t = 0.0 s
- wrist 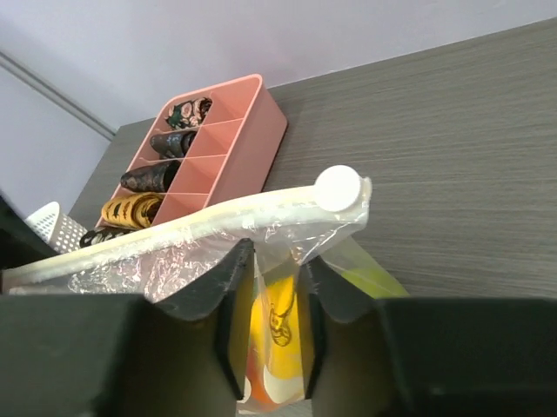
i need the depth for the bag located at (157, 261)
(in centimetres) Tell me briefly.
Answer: Around 18.4 centimeters.
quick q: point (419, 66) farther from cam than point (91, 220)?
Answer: No
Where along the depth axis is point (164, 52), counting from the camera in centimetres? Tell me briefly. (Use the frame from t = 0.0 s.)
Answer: Depth: 59.9 centimeters.
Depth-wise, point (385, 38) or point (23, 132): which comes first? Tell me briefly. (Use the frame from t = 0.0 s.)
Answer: I'd say point (385, 38).
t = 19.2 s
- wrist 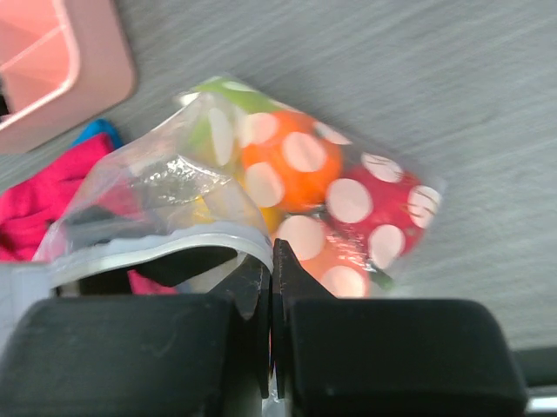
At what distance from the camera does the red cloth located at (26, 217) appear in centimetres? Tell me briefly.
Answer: Maybe 39.9 centimeters.
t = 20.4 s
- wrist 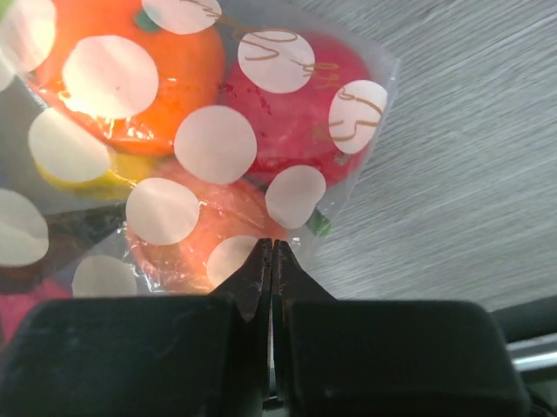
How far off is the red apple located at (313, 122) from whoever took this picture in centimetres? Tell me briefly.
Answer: Looks like 14.8 centimeters.
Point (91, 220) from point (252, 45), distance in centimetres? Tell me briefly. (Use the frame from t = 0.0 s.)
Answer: The distance is about 50.5 centimeters.
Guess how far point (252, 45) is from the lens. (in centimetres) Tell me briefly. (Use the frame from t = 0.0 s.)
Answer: 51.8 centimeters.
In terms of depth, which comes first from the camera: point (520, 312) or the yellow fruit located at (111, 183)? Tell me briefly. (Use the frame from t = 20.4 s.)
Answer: The yellow fruit located at (111, 183), I think.
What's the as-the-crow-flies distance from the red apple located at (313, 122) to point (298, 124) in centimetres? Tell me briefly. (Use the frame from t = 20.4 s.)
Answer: I'd say 0.7 centimeters.
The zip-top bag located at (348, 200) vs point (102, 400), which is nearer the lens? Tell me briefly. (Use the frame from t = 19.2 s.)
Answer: Point (102, 400) is closer.
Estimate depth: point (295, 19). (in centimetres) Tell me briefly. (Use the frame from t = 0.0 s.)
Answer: About 45.4 centimeters from the camera.
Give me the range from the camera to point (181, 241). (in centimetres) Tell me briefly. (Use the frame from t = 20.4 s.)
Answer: About 14.9 centimeters from the camera.
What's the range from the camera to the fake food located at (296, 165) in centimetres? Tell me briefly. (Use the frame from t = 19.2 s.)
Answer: Approximately 22.6 centimeters.
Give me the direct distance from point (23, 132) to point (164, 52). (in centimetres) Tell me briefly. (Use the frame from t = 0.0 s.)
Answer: Somewhere around 47.5 centimeters.
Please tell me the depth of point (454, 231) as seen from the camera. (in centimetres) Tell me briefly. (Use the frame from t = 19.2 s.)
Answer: About 27.8 centimeters.
